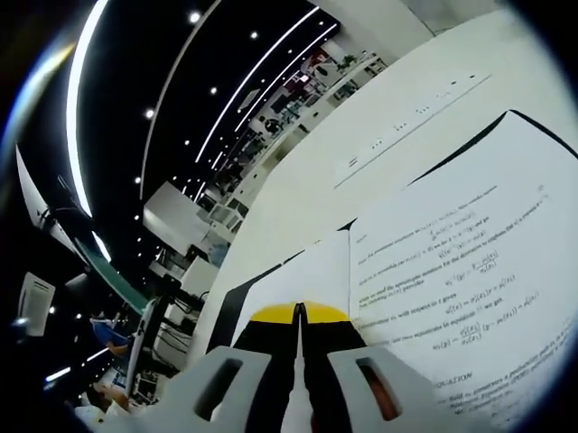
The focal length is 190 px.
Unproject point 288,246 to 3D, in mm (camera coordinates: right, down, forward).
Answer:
(-11, 39, 286)

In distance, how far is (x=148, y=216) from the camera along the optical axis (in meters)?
3.565

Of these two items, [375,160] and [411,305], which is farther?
[375,160]

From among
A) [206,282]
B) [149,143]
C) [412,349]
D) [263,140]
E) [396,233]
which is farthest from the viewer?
[263,140]

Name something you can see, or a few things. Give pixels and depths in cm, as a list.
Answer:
- printed page (452, 271): 7.8 cm

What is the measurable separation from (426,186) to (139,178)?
4.406 m

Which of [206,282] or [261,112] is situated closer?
[206,282]

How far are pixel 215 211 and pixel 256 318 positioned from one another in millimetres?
3230

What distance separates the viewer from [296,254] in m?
0.253

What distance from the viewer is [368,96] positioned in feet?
1.564

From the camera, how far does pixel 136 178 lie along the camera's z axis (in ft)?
9.286

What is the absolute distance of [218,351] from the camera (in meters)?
0.054

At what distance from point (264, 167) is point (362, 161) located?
92.50 inches

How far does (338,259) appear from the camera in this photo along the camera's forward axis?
173 mm

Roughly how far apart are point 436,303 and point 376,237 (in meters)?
0.079

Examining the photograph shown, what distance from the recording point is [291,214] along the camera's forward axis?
364mm

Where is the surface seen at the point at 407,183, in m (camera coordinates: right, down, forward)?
(0.108, -0.036, 0.160)

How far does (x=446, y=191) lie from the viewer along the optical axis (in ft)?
0.357
